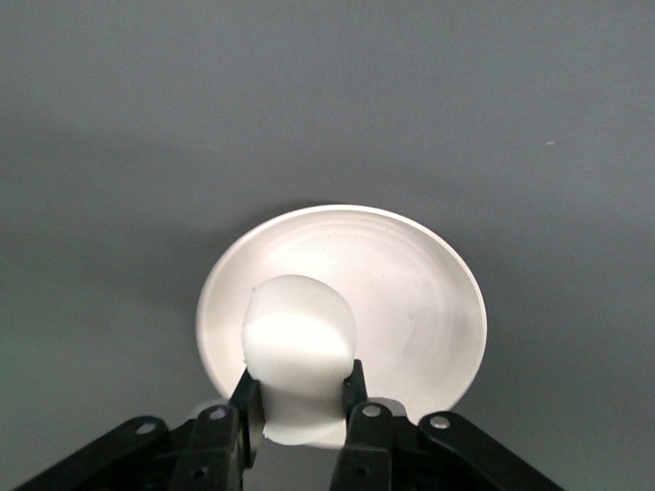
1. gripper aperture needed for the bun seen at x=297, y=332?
It's about 3.9 cm across.
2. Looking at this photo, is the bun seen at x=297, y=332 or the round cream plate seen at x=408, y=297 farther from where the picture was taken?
The round cream plate, I'd say.
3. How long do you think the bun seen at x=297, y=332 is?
Estimated 6.5 cm.
